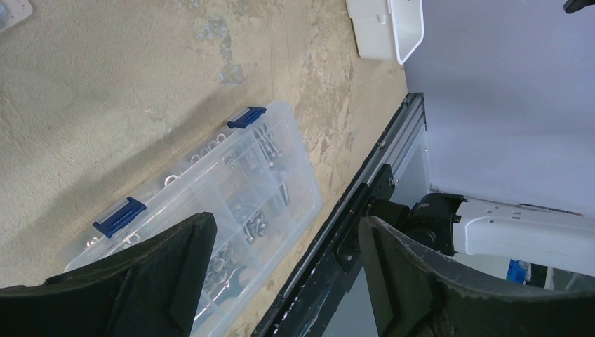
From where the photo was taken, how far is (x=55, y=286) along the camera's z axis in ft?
0.20

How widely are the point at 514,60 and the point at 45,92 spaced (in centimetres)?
61.7

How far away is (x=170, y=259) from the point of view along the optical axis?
0.10 metres

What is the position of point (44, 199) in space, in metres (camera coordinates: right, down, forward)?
(-0.154, 0.018, 0.180)

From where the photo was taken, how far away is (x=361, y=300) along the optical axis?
1.856 ft

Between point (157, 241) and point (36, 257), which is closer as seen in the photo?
point (157, 241)

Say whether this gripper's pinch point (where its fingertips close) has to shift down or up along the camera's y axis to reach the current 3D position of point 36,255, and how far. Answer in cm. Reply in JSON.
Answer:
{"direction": "down", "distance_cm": 2.8}

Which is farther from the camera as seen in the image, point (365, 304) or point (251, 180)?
point (365, 304)

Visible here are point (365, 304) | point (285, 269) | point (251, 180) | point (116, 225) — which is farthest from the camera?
point (365, 304)

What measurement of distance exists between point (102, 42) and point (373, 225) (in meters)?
0.20

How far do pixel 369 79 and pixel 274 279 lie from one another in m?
0.32

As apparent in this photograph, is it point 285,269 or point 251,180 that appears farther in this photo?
point 285,269

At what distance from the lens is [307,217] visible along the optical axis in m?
0.32

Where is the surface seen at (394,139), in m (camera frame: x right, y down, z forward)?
(0.175, -0.057, 0.570)

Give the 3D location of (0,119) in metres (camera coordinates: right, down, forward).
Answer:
(-0.161, -0.027, 0.160)

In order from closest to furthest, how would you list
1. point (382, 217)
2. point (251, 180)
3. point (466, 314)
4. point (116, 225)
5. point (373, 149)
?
point (466, 314)
point (116, 225)
point (251, 180)
point (382, 217)
point (373, 149)

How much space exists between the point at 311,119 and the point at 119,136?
0.22 meters

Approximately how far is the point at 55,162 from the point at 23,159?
14mm

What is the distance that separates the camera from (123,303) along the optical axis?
7.2cm

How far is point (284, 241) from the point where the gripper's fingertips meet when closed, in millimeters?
158

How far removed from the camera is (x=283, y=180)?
0.951 ft

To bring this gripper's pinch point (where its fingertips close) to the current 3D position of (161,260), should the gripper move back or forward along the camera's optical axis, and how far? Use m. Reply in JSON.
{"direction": "back", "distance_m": 0.056}

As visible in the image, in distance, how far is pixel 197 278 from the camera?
0.406 feet

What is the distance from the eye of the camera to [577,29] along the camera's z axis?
1.414 feet

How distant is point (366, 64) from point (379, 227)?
15.17 inches

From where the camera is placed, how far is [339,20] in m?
0.38

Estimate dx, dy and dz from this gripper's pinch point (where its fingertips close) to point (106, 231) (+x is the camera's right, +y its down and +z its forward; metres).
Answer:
(-0.105, 0.011, 0.025)
